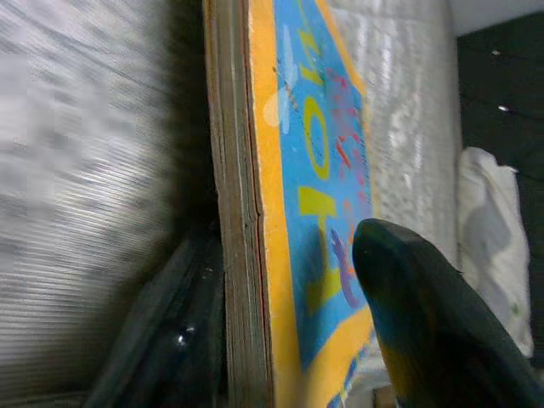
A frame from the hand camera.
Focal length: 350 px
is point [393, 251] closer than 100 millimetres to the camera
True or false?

true

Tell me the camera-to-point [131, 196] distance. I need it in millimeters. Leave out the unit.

83

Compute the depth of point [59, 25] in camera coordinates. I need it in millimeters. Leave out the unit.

70

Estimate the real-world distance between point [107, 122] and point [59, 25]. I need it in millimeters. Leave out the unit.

20

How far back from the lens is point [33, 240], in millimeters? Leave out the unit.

64

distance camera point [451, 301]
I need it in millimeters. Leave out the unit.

64

